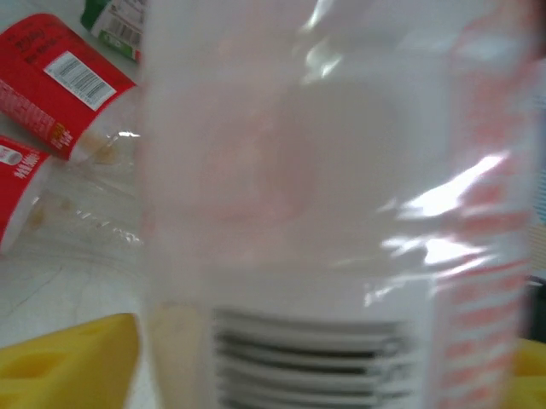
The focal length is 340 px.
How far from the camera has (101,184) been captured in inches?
9.87

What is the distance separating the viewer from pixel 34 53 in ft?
0.615

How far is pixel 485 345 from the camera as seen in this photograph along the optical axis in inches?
2.75

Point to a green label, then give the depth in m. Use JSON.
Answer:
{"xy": [115, 17], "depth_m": 0.253}

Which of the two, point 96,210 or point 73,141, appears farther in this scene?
point 96,210

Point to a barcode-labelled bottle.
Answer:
[341, 214]

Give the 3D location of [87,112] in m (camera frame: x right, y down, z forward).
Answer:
(-0.107, -0.055, 0.196)

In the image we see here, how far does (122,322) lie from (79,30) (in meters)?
0.298

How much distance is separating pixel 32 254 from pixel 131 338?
0.166 metres

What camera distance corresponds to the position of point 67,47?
19.7 centimetres

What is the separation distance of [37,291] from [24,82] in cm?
12.5

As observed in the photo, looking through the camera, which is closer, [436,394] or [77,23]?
[436,394]

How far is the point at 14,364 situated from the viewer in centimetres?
6.8

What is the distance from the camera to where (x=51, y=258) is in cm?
21.5

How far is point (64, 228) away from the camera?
0.741 feet

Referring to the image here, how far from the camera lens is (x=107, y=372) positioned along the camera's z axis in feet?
0.252

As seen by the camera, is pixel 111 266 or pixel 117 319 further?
pixel 111 266

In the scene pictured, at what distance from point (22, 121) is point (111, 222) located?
84 millimetres

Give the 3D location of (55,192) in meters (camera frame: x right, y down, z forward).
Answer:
(-0.148, -0.009, 0.230)
